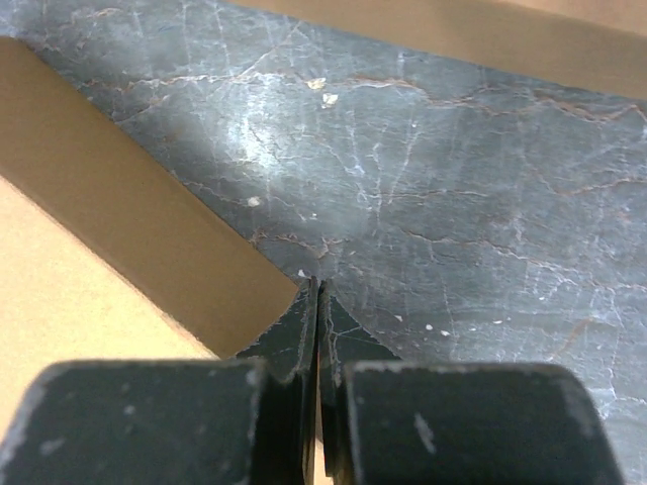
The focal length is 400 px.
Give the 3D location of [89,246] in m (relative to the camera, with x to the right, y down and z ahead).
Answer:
(-0.069, 0.001, 0.115)

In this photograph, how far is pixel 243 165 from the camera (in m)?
0.160

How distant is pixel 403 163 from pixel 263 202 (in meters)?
0.059

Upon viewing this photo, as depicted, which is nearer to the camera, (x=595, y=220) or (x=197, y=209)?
(x=595, y=220)

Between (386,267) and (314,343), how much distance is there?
0.269 feet

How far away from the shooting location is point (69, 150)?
136 millimetres

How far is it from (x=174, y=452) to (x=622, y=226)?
0.162 metres

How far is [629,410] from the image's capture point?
16.9 centimetres

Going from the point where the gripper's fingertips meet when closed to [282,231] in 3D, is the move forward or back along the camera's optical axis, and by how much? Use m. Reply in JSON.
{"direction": "forward", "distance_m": 0.019}

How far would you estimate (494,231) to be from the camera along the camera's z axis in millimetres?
150

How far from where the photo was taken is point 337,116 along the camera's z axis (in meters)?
0.145

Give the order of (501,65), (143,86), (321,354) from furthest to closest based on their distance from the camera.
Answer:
(143,86) → (501,65) → (321,354)

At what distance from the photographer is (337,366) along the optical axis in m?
0.072

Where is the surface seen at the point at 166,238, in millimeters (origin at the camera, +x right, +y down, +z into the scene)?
(-56, -2, 139)

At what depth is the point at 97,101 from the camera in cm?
16.2

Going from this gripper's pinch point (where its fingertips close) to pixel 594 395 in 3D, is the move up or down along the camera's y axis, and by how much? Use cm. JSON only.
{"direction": "down", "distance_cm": 4.9}

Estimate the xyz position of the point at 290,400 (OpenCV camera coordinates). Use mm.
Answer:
(-4, 18, 46)

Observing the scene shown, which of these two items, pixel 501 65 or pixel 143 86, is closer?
pixel 501 65

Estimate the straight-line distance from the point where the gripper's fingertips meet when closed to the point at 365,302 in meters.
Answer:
0.033

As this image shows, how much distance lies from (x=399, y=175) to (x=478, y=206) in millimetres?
32

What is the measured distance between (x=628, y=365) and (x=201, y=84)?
0.671 ft

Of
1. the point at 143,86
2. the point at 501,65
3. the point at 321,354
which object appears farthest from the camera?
the point at 143,86

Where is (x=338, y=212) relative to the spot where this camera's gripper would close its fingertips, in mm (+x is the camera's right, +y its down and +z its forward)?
(8, -29, 10)

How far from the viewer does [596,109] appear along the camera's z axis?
4.98 inches

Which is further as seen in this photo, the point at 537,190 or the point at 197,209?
the point at 197,209

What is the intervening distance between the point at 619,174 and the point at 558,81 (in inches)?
1.54

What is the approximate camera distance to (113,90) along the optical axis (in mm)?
159
